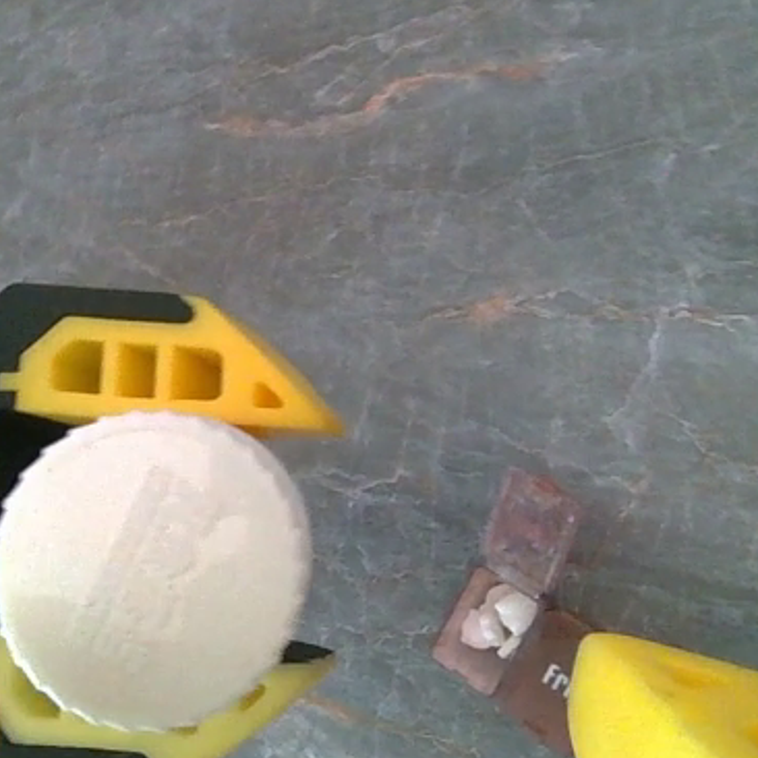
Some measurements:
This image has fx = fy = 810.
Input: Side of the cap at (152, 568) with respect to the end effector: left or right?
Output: left
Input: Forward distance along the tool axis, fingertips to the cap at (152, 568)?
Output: That'd be 1.3 cm.
